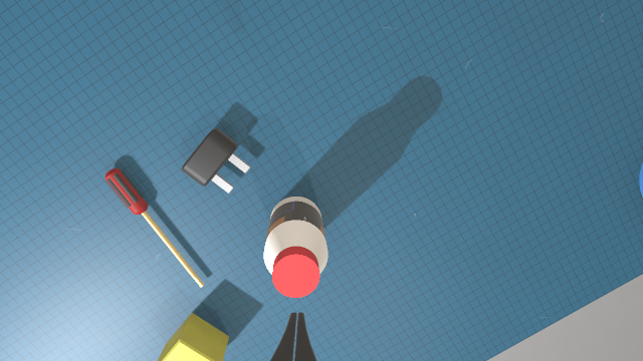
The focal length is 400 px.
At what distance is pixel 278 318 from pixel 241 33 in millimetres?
253

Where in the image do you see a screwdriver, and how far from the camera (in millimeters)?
[140,208], 329 millimeters

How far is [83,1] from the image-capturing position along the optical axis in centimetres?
30.2

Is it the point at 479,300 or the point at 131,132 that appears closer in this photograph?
the point at 131,132

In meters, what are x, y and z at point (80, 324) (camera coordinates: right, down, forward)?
(-0.219, 0.131, 0.364)

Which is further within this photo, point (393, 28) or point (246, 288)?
point (246, 288)

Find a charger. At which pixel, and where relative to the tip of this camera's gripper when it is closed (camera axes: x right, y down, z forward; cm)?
(213, 159), offset (-7.3, -7.6, 13.2)

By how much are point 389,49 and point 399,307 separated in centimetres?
23.4

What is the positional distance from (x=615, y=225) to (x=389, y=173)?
22.1cm

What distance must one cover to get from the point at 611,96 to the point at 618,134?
3.5cm

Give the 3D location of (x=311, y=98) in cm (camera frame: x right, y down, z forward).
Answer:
(-0.8, -6.7, 32.9)

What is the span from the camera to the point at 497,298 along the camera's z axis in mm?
384

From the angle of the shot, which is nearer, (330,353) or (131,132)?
(131,132)

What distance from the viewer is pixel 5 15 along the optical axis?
30.1cm

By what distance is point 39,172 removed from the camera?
1.083 ft

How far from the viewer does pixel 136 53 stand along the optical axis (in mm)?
313

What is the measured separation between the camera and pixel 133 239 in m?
0.348

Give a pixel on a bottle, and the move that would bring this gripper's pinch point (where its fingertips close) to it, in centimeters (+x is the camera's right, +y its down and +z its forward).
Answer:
[295,247], offset (-0.6, -1.7, 8.0)

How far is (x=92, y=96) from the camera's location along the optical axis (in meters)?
0.318

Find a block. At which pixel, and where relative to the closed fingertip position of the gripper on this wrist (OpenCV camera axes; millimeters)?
(195,342), offset (-95, 76, 158)

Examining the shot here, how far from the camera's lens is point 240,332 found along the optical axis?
37.6 cm
